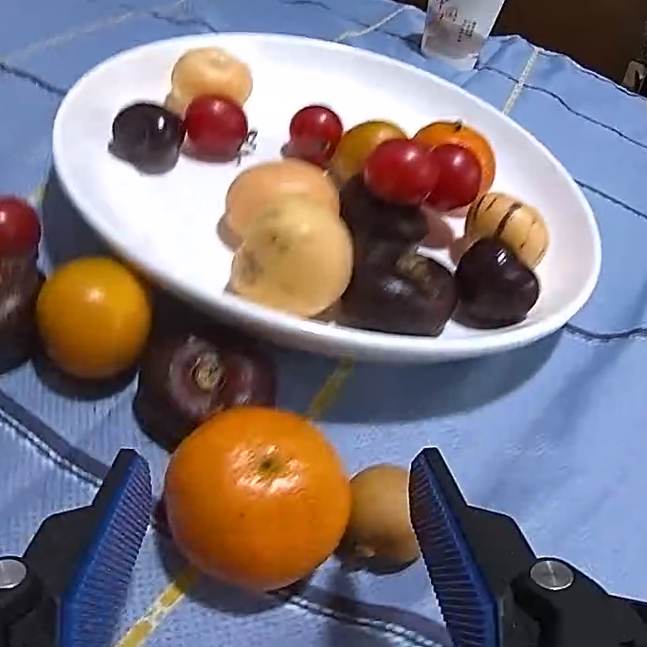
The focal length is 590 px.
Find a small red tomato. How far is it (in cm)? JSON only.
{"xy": [402, 170], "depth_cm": 21.7}
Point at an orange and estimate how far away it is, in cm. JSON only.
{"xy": [255, 487], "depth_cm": 12.8}
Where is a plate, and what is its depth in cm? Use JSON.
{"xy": [160, 222], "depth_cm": 23.4}
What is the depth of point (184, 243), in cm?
22.8
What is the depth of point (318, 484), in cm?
13.3
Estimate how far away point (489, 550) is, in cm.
8.4
